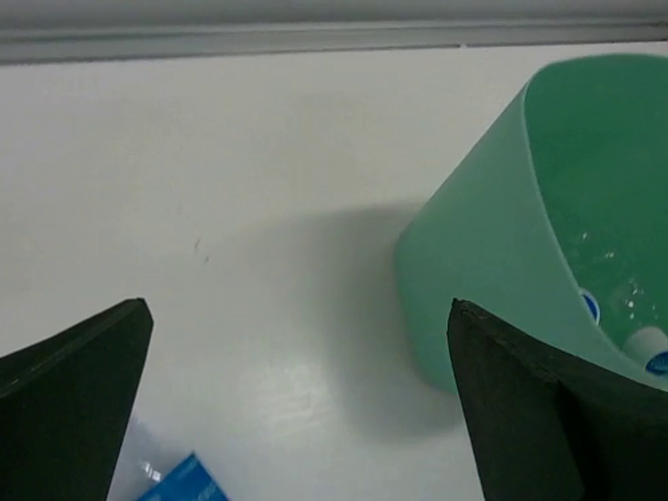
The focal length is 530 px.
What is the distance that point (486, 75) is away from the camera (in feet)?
2.21

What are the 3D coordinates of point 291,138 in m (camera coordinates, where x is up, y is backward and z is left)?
(0.121, -0.565, 0.046)

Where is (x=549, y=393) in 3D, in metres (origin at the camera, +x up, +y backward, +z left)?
(-0.023, -0.085, -0.035)

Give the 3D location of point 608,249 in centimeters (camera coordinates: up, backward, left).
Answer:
(0.1, -49.7, -25.8)

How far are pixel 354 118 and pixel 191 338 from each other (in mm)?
304

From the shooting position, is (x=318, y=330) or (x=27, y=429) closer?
(x=27, y=429)

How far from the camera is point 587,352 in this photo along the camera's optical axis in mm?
295

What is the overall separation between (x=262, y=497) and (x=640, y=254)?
1.286ft

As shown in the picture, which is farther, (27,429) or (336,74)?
(336,74)

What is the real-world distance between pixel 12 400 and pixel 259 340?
405 mm

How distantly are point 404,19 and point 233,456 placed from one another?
0.58 meters

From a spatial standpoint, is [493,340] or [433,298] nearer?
[493,340]

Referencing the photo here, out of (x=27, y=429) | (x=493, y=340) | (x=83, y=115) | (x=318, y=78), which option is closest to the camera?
(x=27, y=429)

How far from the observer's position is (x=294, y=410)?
0.47 meters

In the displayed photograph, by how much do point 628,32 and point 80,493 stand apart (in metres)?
0.92

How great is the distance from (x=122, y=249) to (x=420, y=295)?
277mm

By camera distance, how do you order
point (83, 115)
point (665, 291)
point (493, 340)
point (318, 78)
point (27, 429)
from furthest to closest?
point (318, 78) > point (83, 115) > point (665, 291) > point (493, 340) > point (27, 429)

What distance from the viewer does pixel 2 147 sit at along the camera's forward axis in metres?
0.48

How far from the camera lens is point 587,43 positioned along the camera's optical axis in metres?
0.75

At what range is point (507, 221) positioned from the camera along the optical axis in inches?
13.00

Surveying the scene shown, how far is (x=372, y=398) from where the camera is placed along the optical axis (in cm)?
49.2

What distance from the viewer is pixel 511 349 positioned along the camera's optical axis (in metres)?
0.10

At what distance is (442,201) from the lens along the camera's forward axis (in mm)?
431
